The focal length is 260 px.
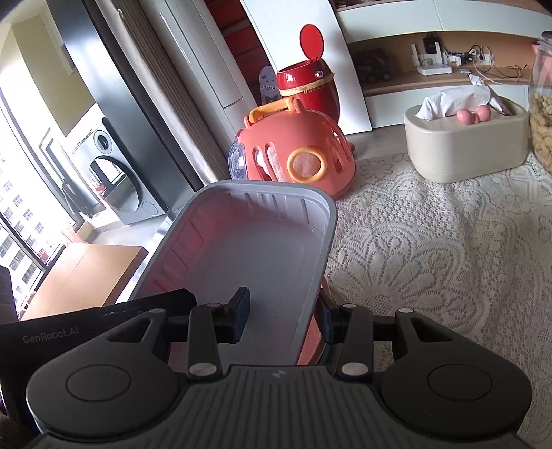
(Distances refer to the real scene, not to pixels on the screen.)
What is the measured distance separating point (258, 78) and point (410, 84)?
3.249 ft

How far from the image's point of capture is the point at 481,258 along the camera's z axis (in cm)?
24.4

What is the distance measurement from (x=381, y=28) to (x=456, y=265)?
1368 millimetres

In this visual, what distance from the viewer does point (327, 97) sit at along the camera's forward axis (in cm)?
102.8

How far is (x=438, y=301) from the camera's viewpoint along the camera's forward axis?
239 millimetres

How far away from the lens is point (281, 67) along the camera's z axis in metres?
1.23

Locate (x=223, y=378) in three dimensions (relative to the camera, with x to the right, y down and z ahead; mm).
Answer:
(-13, 35, 54)

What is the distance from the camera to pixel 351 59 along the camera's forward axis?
3.695 feet

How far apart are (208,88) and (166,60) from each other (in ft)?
1.11

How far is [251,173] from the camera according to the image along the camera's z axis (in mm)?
407

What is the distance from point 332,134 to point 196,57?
124.5cm

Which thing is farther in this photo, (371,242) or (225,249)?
(371,242)

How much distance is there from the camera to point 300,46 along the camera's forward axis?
111.5 centimetres

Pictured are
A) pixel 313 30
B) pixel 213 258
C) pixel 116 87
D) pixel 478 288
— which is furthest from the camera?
pixel 116 87

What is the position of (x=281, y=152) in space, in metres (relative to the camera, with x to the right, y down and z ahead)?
(0.002, -0.121, 0.374)

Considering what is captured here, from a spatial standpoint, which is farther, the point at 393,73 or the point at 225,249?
the point at 393,73

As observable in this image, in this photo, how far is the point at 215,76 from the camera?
1.23 metres

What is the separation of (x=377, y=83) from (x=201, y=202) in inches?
60.87

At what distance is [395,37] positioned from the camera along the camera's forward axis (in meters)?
1.16

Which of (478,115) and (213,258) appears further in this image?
(478,115)

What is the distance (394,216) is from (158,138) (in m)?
1.36

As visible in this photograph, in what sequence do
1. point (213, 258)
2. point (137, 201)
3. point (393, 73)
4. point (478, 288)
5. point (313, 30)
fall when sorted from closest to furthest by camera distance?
1. point (213, 258)
2. point (478, 288)
3. point (313, 30)
4. point (393, 73)
5. point (137, 201)

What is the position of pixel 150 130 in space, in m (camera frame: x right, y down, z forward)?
(-0.728, -0.581, 1.243)
